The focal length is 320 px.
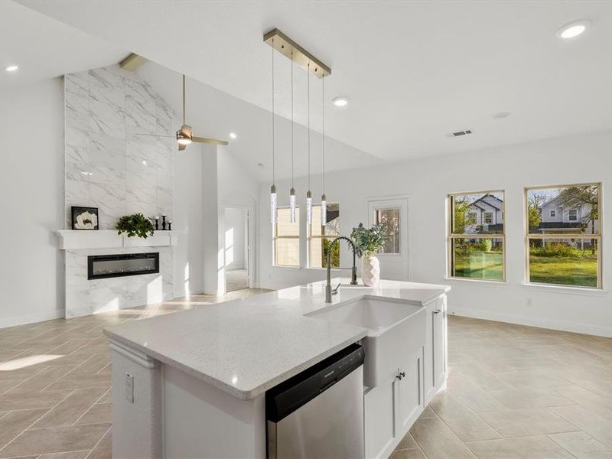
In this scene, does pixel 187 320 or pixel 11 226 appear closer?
pixel 187 320

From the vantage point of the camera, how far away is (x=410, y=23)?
2.03 meters

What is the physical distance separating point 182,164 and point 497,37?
20.2ft

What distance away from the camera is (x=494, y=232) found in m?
4.97

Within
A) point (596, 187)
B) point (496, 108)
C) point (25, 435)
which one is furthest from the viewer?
point (596, 187)

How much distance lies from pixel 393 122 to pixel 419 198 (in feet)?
6.87

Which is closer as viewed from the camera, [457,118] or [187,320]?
[187,320]

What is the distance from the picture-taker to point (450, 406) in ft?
8.32

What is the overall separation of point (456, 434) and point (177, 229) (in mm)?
6127

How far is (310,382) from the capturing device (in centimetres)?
122

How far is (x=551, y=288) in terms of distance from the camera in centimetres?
444

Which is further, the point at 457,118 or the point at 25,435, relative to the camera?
the point at 457,118

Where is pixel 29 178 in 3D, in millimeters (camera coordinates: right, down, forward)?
(-4178, -769, 4965)

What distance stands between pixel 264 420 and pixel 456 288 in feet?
16.0

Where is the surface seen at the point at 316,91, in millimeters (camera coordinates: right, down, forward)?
(97, -1276, 2993)

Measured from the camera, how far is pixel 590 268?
14.0 ft

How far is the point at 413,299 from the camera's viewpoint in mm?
2283

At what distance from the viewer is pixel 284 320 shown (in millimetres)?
1838

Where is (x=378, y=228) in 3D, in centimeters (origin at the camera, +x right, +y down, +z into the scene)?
(67, -1, 299)

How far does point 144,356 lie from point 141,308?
5113mm

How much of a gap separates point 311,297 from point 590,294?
404cm

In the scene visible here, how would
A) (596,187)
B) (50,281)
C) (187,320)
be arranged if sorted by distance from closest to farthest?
(187,320)
(596,187)
(50,281)

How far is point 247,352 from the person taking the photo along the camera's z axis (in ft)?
4.36
